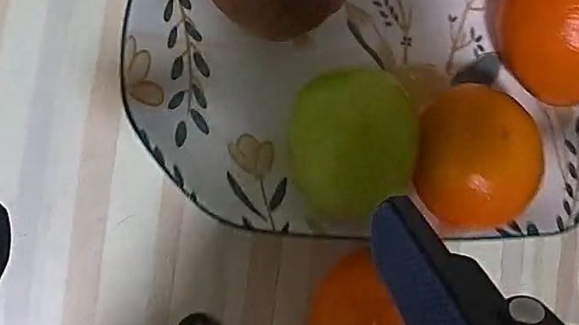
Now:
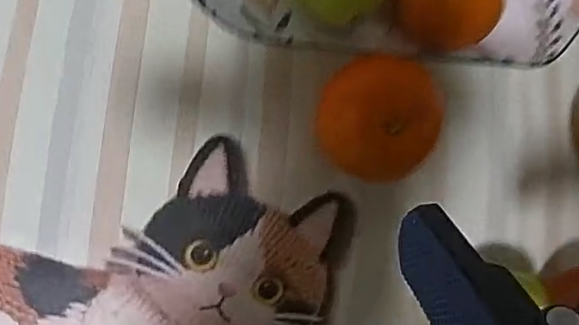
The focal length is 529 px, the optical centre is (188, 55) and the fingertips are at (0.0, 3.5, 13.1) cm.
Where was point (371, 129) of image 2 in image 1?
out of view
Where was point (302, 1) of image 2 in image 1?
[301, 186]
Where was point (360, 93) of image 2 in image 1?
[362, 296]
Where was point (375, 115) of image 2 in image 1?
out of view
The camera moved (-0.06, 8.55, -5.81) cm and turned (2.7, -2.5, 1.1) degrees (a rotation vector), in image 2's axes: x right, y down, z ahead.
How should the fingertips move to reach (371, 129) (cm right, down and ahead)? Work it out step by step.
In image 1: out of view, so can't triangulate
Depth ≈ 22.3 cm
Right of the camera ≈ 8.1 cm
Down from the camera ≈ 3.3 cm
From the fingertips = (right, down, depth) − fingertips = (8.1, 3.3, 22.3) − (0.0, 3.5, 13.1) = (8.1, -0.2, 9.2) cm
Between the fingers? no
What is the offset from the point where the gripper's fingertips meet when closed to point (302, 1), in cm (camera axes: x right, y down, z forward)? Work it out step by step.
In image 1: (301, 186)
Lens distortion: small
With the camera's turn undone = (301, 186) rotated by (-2.7, 2.5, -1.1) degrees = (330, 212)
Disparity in y = 212 − 1 = 211 px
Pixels from centre = 212 − 55 = 157 px
Depth = (focal length × move down − pixels from centre × move ahead) ÷ disparity = (529 × 8.55 − 157 × (-5.81)) ÷ 211 = (4522.95 − (-912.17)) ÷ 211 = 5435.12 ÷ 211 = 25.8 cm
Right of the camera ≈ 5.7 cm
Down from the camera ≈ -2.7 cm
From the fingertips = (right, down, depth) − fingertips = (5.7, -2.7, 25.8) − (0.0, 3.5, 13.1) = (5.7, -6.2, 12.7) cm
Between the fingers? no
